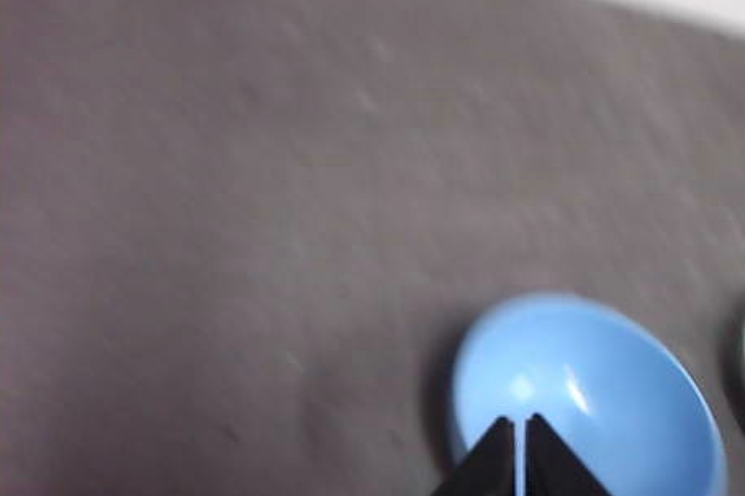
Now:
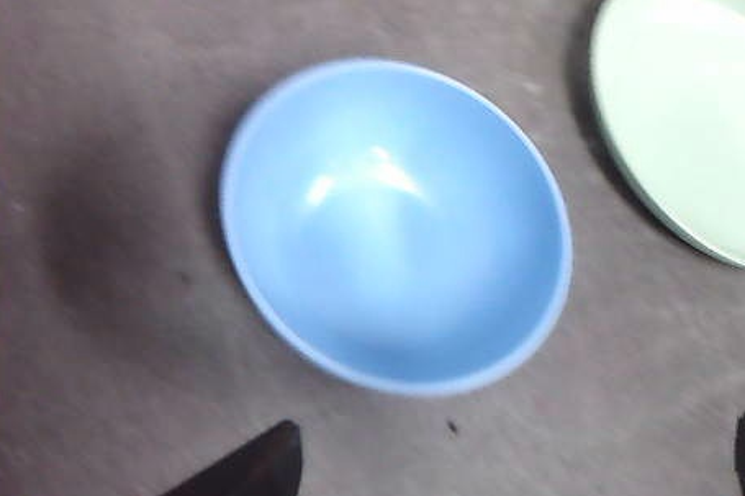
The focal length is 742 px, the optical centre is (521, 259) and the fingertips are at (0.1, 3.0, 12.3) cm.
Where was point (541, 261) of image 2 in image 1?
[691, 484]
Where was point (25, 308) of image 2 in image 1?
[280, 437]
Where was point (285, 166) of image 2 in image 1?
[501, 369]
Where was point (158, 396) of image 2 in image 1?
out of view
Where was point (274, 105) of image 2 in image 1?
[505, 317]
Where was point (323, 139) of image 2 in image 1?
[531, 356]
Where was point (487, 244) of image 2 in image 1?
[644, 464]
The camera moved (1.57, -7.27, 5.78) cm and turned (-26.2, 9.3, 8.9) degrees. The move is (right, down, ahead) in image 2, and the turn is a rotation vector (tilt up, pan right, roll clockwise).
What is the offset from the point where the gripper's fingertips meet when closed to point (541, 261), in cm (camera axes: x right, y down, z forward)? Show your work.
Same point in image 1: (691, 484)
Lens distortion: small
Corrected for the turn = (691, 484) rotated by (26.2, -9.3, -8.9) degrees = (569, 118)
Disparity in y = 118 - 261 = -143 px
Pixels from centre = 118 - 259 = -141 px
Depth = (focal length * move down - pixels from centre * move ahead) / disparity = (742 * (-7.27) - (-141) * 5.78) / (-143) = (-5394.34 - (-814.98)) / (-143) = -4579.36 / (-143) = 32.0 cm
Right of the camera = (x - centre x) * depth / focal length = (541 - 521) * 32.0 / 742 = 0.9 cm
Down from the camera = (y - centre y) * depth / focal length = (261 - 259) * 32.0 / 742 = 0.1 cm
Offset = (right, down, depth) - fingertips = (0.9, 0.1, 32.0) - (0.1, 3.0, 12.3) = (0.8, -2.9, 19.7) cm
Between the fingers? no
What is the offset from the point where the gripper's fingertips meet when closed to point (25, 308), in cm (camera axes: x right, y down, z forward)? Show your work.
Same point in image 1: (280, 437)
Lens distortion: small
Corrected for the turn = (280, 437) rotated by (26.2, -9.3, -8.9) degrees = (148, 140)
Disparity in y = 140 - 308 = -168 px
Pixels from centre = 140 - 259 = -119 px
Depth = (focal length * move down - pixels from centre * move ahead) / disparity = (742 * (-7.27) - (-119) * 5.78) / (-168) = (-5394.34 - (-687.82)) / (-168) = -4706.52 / (-168) = 28.0 cm
Right of the camera = (x - centre x) * depth / focal length = (25 - 521) * 28.0 / 742 = -18.7 cm
Down from the camera = (y - centre y) * depth / focal length = (308 - 259) * 28.0 / 742 = 1.8 cm
Offset = (right, down, depth) - fingertips = (-18.7, 1.8, 28.0) - (0.1, 3.0, 12.3) = (-18.8, -1.2, 15.7) cm
Between the fingers? no
